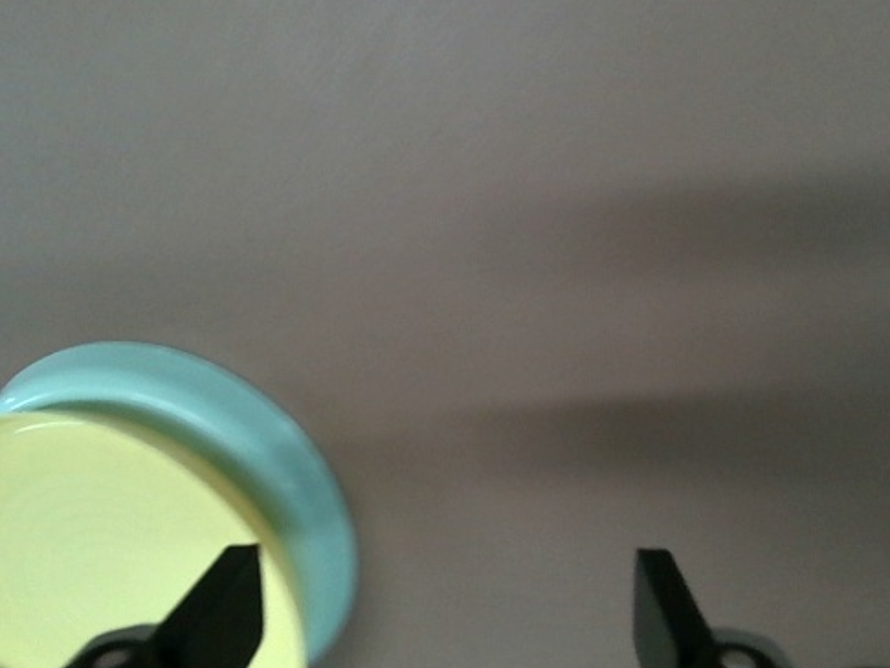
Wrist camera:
**Question:** Where along the depth axis is the yellow plate located at column 65, row 527, counting from the camera? (Unit: mm) Format: JSON
**Answer:** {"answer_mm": 296}

**Question:** does the gripper need to shift right to line up with the yellow plate located at column 65, row 527
Format: JSON
**Answer:** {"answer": false}

